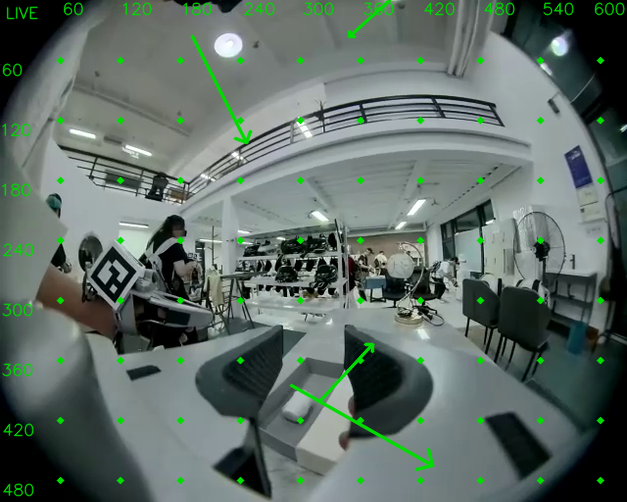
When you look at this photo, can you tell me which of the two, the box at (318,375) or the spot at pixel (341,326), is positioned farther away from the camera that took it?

The spot at pixel (341,326)

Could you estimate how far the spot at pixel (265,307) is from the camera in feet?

~7.5 ft

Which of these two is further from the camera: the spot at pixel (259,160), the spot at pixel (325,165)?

The spot at pixel (259,160)

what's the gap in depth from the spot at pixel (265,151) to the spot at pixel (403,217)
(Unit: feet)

~5.3 ft

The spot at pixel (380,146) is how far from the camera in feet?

~5.0 ft

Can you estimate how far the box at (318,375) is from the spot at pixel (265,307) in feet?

~7.0 ft

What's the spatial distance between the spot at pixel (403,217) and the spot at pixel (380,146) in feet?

~10.7 ft

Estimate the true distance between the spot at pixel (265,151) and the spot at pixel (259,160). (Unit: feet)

~2.0 ft

